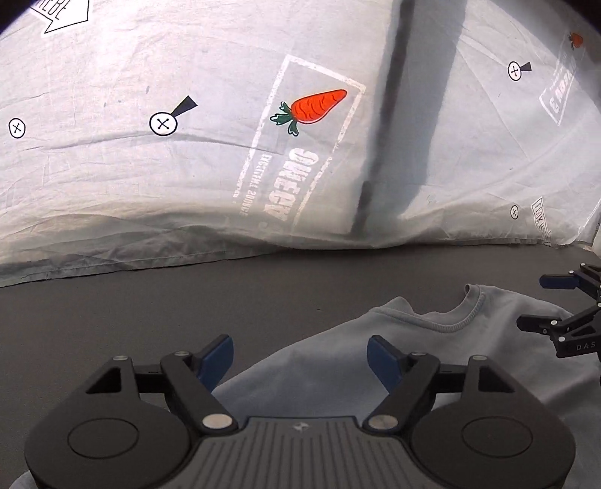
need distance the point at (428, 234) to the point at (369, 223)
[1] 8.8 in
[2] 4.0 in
[2] 4.0 in

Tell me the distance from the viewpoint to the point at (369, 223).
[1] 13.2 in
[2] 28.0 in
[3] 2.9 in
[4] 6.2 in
[1] 13.2 in

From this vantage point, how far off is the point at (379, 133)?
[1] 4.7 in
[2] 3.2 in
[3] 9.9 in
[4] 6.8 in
[3] 9.9 in

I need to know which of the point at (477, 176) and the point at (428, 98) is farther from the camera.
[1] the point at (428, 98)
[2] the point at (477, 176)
[2] the point at (477, 176)

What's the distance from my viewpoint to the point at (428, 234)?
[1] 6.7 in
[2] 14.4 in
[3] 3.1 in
[2] 14.4 in

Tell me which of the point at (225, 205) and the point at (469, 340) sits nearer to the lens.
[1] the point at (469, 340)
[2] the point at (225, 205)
[1] the point at (469, 340)

